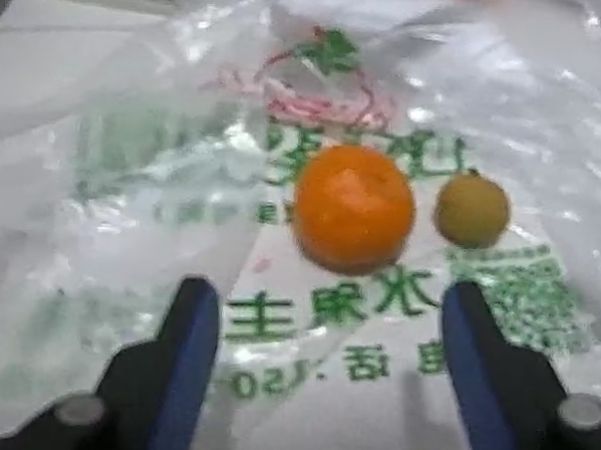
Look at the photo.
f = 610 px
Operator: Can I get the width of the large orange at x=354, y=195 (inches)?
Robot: 1.5 in
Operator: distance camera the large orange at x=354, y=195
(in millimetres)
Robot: 188 mm
